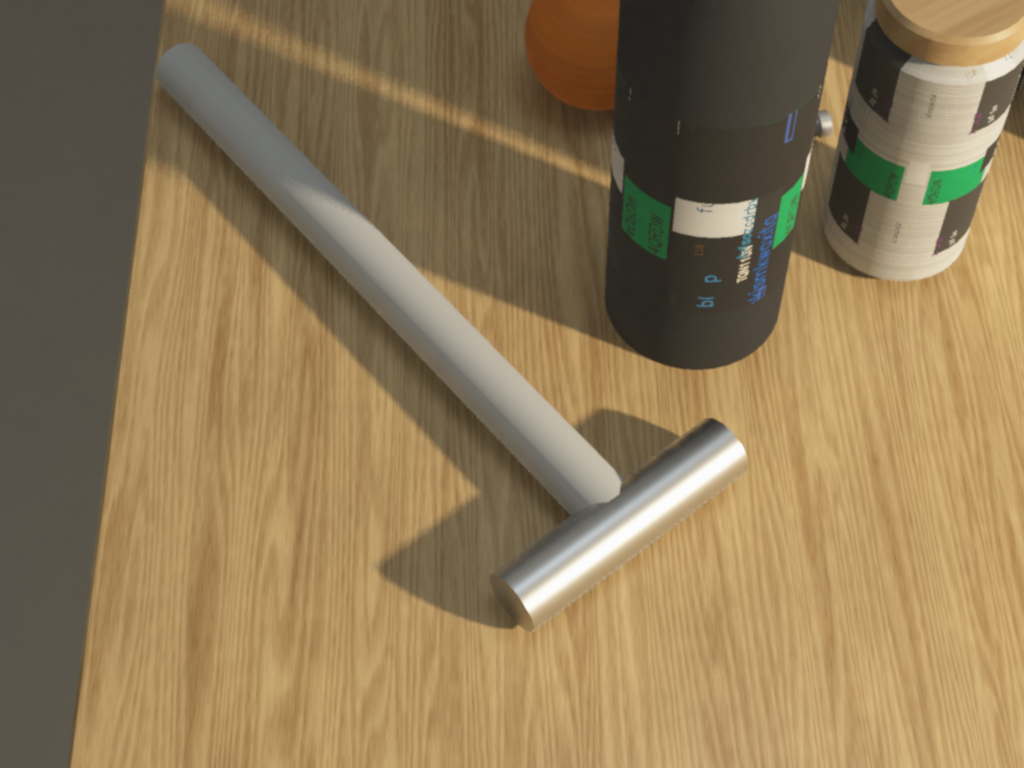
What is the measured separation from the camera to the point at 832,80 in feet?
2.68

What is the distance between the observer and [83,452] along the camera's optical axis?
5.564 feet

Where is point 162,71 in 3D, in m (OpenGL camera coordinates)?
(-0.162, 0.145, -0.799)

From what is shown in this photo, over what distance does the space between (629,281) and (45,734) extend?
101.8 cm

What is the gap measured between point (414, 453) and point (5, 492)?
107.0 centimetres

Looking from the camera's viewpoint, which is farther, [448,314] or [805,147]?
[448,314]

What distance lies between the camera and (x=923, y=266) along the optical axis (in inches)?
28.95

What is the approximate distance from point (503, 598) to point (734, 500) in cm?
10.4

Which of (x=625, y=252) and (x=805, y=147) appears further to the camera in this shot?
(x=625, y=252)

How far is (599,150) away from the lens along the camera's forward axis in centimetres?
79.4

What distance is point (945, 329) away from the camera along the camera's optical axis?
0.73 m

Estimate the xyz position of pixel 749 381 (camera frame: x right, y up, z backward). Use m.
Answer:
(0.100, 0.001, -0.722)

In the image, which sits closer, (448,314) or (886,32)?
(886,32)

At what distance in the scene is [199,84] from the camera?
0.79 meters

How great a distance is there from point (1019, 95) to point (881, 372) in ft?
0.58

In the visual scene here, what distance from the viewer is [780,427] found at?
0.71 metres

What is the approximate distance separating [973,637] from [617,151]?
0.23 metres

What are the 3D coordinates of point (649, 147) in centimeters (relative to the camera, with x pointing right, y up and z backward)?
(5.0, 8.6, -62.5)

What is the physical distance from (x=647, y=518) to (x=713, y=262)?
10.2cm

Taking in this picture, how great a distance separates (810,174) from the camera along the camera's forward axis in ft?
2.57

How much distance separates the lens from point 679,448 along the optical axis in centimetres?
67.5
